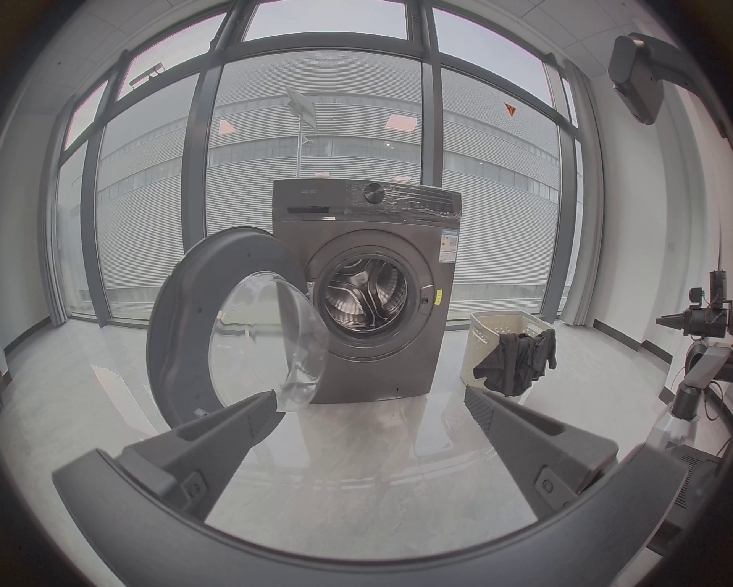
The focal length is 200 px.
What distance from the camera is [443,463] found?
50.3cm

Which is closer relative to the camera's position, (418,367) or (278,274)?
(278,274)

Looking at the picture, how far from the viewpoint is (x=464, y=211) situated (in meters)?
1.211

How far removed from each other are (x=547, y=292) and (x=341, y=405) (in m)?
2.111

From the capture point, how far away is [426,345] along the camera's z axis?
711mm

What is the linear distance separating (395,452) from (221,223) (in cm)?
150.4

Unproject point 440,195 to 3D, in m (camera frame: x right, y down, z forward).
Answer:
(0.229, -0.301, 0.550)

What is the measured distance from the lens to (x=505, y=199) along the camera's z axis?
4.014 feet

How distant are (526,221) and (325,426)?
195.8 centimetres

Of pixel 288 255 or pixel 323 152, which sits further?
pixel 323 152

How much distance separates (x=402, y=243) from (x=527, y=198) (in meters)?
1.519

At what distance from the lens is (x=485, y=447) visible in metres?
0.534

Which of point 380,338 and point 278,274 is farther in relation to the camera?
point 380,338

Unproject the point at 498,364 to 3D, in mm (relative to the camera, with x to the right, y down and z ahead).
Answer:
(481, 257, 617)

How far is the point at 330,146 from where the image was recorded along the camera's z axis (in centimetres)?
100.4

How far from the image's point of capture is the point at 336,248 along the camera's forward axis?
56.7 centimetres

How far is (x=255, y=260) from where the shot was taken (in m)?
0.320
